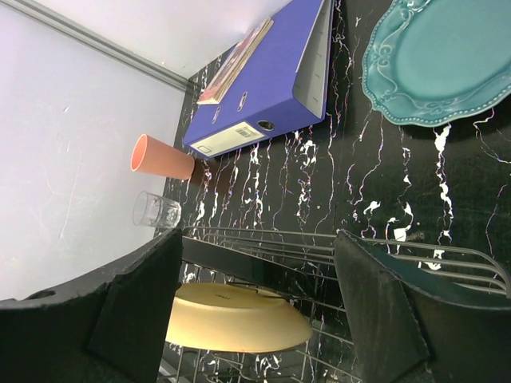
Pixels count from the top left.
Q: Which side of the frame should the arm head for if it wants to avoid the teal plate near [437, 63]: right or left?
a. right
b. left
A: b
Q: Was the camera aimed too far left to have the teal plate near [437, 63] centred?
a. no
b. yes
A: b
